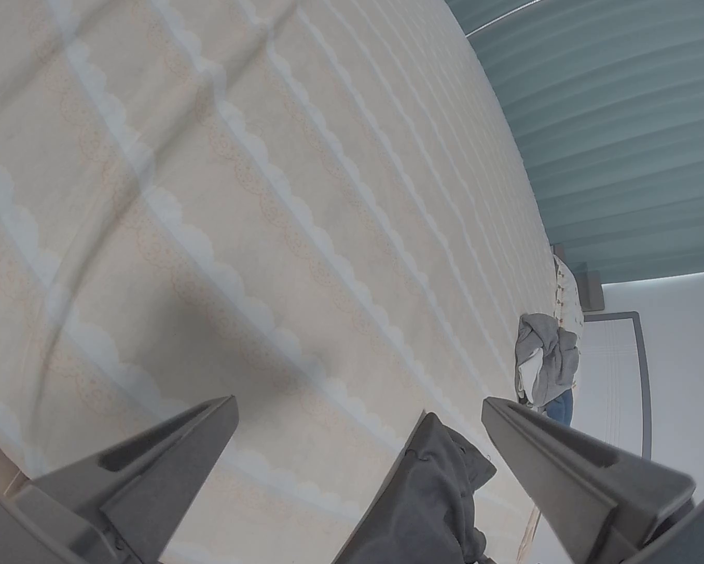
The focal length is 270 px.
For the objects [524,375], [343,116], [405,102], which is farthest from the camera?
[524,375]

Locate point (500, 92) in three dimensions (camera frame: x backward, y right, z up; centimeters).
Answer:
(-107.9, 76.0, 96.4)

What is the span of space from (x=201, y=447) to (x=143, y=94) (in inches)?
7.45

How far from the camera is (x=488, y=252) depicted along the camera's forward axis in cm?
46.2

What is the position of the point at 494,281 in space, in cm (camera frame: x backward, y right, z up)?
(-46.9, 26.8, 0.0)

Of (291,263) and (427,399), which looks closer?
(291,263)

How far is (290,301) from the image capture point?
7.17 inches

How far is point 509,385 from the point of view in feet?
1.620

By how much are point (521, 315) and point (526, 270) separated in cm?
17.3

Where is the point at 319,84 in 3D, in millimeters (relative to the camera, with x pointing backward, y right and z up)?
(-219, -31, 187)

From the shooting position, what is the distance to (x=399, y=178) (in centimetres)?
28.7

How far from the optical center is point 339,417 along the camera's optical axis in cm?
19.9

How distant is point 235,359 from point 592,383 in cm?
158.6

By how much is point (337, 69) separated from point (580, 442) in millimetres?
333

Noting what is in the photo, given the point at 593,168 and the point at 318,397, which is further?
the point at 593,168

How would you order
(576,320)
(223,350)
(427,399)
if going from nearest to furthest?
1. (223,350)
2. (427,399)
3. (576,320)

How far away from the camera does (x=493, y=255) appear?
0.482 meters

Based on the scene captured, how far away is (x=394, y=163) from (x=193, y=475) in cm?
30.7

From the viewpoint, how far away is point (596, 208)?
3.794 feet

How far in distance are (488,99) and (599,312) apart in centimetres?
139.8

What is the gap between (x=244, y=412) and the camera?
0.150 meters

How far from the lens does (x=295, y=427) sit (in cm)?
17.3

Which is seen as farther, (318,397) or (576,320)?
(576,320)
